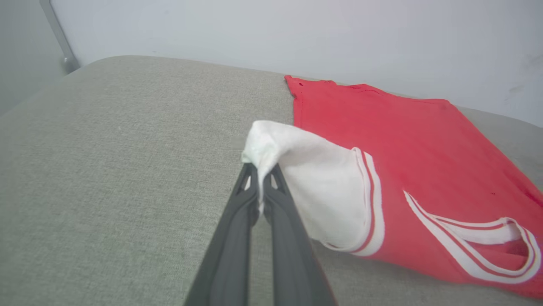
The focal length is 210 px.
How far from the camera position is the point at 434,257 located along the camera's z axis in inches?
6.81

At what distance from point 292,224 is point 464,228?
0.245 meters

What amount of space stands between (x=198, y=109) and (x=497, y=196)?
40.3 centimetres

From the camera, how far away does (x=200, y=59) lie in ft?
2.010

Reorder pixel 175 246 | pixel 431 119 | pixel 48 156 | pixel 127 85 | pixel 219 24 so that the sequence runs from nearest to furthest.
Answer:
1. pixel 175 246
2. pixel 48 156
3. pixel 127 85
4. pixel 431 119
5. pixel 219 24

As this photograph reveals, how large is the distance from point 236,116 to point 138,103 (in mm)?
141

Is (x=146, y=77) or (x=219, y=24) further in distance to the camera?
(x=219, y=24)

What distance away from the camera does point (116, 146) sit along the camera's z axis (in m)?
0.228

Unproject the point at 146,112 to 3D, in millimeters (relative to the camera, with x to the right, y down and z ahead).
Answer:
(-166, -45, 276)

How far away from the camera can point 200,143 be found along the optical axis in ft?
0.803

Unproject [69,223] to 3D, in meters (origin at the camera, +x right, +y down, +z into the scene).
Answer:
(-0.171, 0.066, 0.169)

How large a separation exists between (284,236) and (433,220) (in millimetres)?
217

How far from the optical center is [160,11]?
0.533m

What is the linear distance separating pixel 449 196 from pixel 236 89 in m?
0.329

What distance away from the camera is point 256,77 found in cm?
40.4

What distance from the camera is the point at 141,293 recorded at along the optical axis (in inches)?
5.79

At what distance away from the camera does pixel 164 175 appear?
210 millimetres

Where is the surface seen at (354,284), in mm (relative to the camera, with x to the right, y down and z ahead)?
(70, 114, 167)

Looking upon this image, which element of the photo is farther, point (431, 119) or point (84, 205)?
point (431, 119)

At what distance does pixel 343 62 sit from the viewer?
1.926 ft

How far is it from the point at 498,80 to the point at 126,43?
3.667ft

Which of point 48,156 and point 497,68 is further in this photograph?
point 497,68

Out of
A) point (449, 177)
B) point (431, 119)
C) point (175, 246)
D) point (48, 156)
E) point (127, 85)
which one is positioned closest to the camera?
point (175, 246)
